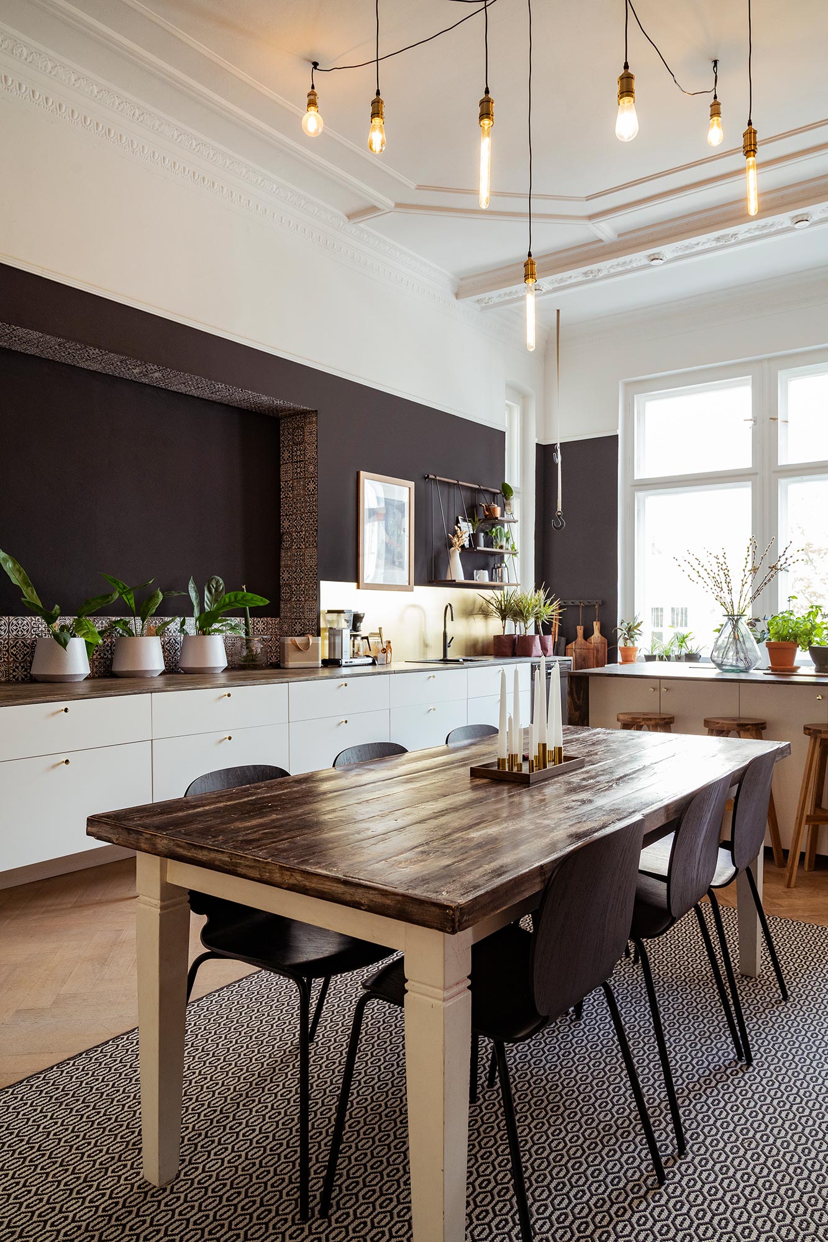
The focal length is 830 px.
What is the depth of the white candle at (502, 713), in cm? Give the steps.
Endpoints: (502, 669), (502, 770)
True size: about 29.5 cm
Apparent size = 770 - 669 = 101 px
Depth = focal length * true size / apparent size = 830 * 29.5 / 101 = 242.4 cm
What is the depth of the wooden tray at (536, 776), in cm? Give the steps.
Endpoints: (469, 770), (583, 767)
True size: about 33.1 cm
Apparent size = sqrt((583 - 469)^2 + (770 - 767)^2) = 114 px
Depth = focal length * true size / apparent size = 830 * 33.1 / 114 = 241.0 cm
